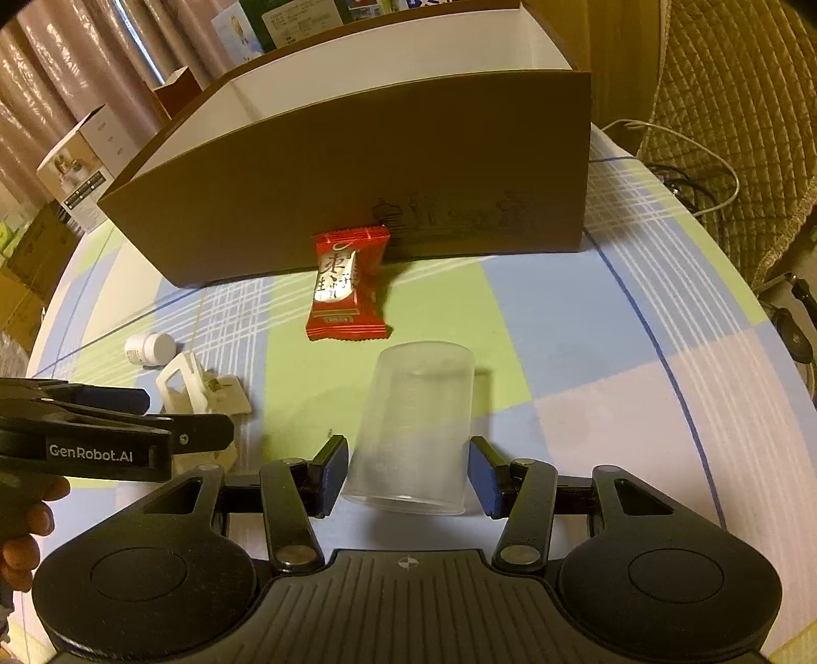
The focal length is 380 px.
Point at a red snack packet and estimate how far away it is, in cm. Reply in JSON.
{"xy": [349, 284], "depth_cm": 20.8}
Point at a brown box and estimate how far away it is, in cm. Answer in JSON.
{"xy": [358, 179], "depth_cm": 18.8}
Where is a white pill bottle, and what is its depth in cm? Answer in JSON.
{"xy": [149, 349], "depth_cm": 24.4}
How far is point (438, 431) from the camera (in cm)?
13.2
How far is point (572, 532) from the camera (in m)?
0.13
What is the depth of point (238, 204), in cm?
21.0
